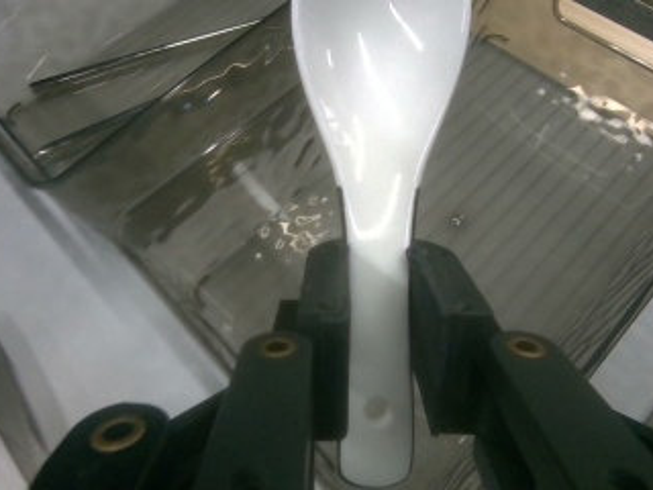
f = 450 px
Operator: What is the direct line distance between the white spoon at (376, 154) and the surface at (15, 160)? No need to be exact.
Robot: distance from the white spoon at (376, 154) to the surface at (15, 160) is roughly 17 cm
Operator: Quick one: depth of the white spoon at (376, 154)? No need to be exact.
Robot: The distance from the camera to the white spoon at (376, 154) comes out to 9 cm.
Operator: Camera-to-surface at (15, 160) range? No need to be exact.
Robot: The distance between the lens and the surface at (15, 160) is 18 cm.
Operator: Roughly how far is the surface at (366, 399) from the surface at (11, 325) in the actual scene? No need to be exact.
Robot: The 3D distance between the surface at (366, 399) and the surface at (11, 325) comes to 23 cm.
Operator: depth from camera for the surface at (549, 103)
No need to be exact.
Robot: Looking through the camera, the surface at (549, 103) is about 27 cm away.
